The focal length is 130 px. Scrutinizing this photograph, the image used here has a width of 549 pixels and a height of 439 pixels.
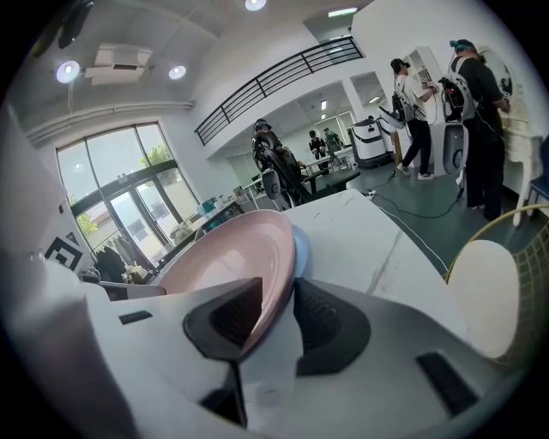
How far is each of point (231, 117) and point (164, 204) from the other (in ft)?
11.532

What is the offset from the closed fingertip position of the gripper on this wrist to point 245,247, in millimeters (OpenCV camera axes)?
(-41, -10, 72)

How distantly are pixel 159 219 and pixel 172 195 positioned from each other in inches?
34.92

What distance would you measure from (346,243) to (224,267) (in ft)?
0.674

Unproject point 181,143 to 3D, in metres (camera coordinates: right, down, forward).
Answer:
(-3.472, -2.600, 3.599)

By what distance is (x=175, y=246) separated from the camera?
88.7cm

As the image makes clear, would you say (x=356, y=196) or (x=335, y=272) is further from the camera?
(x=356, y=196)

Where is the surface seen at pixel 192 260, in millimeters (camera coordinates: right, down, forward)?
(-140, 70, 181)

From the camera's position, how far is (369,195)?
1.626 meters

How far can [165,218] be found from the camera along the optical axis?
3.110 m

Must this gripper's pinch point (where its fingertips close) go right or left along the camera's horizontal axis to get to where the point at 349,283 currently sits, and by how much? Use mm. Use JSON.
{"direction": "right", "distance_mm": 101}

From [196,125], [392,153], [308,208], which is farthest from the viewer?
[196,125]

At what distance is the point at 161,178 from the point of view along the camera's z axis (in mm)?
3150

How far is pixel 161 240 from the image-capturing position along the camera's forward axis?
2891 mm

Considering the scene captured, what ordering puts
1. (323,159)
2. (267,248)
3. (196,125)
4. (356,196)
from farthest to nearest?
(196,125) → (323,159) → (356,196) → (267,248)

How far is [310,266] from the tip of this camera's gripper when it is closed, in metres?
0.121

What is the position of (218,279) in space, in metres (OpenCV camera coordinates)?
(-0.083, 0.085, 0.158)

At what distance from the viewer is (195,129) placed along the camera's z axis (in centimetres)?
408.3

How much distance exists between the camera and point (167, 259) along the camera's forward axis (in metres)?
0.828

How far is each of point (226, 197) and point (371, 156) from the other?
503.7cm

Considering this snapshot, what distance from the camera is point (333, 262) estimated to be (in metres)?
0.194

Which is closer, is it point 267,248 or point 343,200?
point 267,248

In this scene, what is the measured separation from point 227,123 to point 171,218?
11.902 feet

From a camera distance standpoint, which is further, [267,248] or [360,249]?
[360,249]

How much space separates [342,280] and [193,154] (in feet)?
18.254

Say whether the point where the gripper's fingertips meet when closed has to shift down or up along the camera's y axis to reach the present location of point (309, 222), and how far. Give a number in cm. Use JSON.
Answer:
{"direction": "up", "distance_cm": 3.8}

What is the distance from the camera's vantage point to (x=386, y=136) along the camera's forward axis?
2070mm
